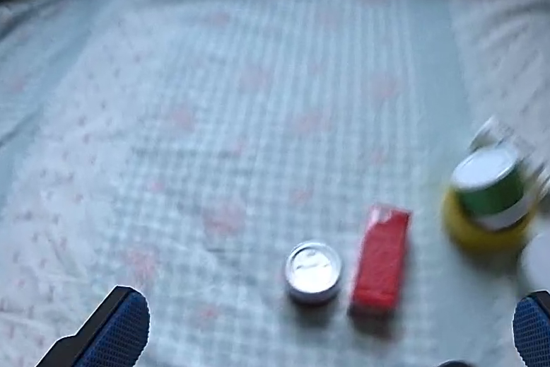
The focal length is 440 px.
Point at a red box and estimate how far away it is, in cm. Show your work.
Location: (386, 235)
Endpoints: (359, 257), (403, 264)
Size in pixels = √((403 − 359)² + (264 − 257)²) = 45 px
Real size ≈ 4.2 cm
Distance = focal length × real size ÷ size in pixels = 440 × 4.2 ÷ 45 = 41.1 cm
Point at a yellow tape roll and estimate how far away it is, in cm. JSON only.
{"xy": [464, 232], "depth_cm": 43.5}
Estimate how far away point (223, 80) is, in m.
0.583
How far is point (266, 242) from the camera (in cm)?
45.1
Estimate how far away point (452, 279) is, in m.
0.430
